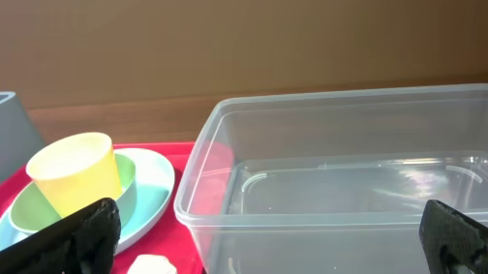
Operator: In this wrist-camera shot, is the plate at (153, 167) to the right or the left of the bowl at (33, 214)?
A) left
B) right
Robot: B) right
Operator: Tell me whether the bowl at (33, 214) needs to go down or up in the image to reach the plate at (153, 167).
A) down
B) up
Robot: B) up
